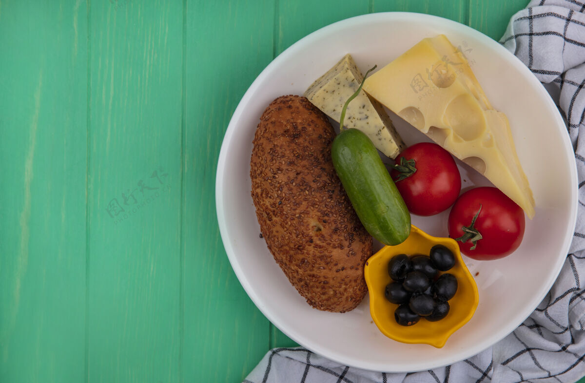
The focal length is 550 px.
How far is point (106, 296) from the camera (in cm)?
47.6
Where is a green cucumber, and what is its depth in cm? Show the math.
Location: (369, 187)
Edge pixels: (341, 132), (399, 242)
Apparent size = sqrt((399 - 341)^2 + (242 - 132)^2) = 124 px
Physical size ≈ 8.6 cm
Depth = focal length * physical size / apparent size = 550 * 8.6 / 124 = 38.1 cm
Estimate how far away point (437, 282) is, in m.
0.41
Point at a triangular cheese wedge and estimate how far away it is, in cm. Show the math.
Location: (453, 111)
Edge pixels: (398, 57), (533, 215)
Apparent size = sqrt((533 - 398)^2 + (215 - 57)^2) = 208 px
Physical size ≈ 15.2 cm
Depth = focal length * physical size / apparent size = 550 * 15.2 / 208 = 40.2 cm
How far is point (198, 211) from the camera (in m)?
0.47
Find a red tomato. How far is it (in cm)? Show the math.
Location: (486, 223)
Edge pixels: (453, 205), (520, 242)
Apparent size = sqrt((520 - 453)^2 + (242 - 205)^2) = 77 px
Physical size ≈ 5.7 cm
Depth = focal length * physical size / apparent size = 550 * 5.7 / 77 = 40.7 cm
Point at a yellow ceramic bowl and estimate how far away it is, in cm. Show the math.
Location: (423, 326)
Edge pixels: (373, 255), (459, 326)
Apparent size = sqrt((459 - 373)^2 + (326 - 255)^2) = 112 px
Physical size ≈ 8.6 cm
Depth = focal length * physical size / apparent size = 550 * 8.6 / 112 = 42.2 cm
